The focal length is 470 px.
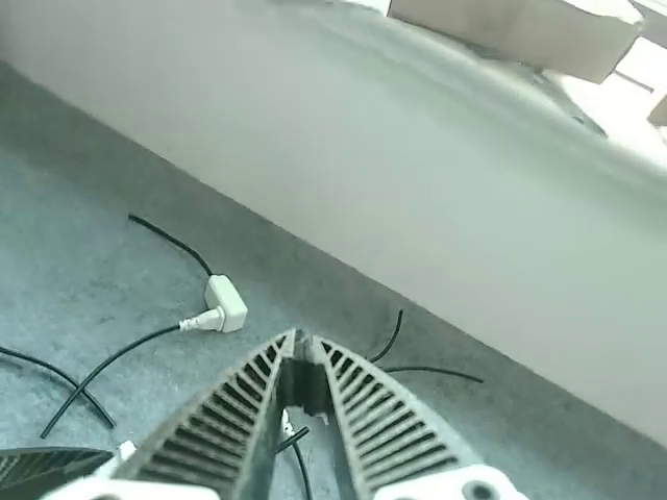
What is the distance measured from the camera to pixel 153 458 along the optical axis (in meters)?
0.081

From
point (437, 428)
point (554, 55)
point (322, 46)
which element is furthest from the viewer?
point (322, 46)

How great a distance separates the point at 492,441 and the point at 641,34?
1.171ft

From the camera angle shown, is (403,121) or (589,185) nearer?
(589,185)

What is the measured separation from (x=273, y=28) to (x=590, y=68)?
26.8 cm

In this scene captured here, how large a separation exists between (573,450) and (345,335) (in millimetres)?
250

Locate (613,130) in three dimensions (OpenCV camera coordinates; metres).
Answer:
(0.190, -0.085, 0.334)

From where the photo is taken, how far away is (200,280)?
46.9 cm

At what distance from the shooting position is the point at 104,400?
36.2 centimetres

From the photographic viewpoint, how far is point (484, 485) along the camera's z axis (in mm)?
74

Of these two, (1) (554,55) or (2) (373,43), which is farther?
(2) (373,43)

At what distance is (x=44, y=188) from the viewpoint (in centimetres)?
49.1

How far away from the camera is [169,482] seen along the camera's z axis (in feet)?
0.251

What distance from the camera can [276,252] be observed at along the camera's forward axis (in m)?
0.529

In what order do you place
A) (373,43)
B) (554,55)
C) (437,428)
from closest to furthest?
(437,428) < (554,55) < (373,43)

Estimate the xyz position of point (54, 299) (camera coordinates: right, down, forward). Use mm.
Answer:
(-251, 42, 408)

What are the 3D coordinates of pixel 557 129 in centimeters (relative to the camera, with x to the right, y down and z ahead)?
(15.4, -8.8, 34.3)

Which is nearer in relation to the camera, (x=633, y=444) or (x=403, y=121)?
(x=403, y=121)

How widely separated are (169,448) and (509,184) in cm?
38.8

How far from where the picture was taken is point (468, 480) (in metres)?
0.074

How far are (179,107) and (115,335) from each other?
266 millimetres

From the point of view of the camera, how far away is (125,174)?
0.543 metres

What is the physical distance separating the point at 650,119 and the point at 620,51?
0.177 ft
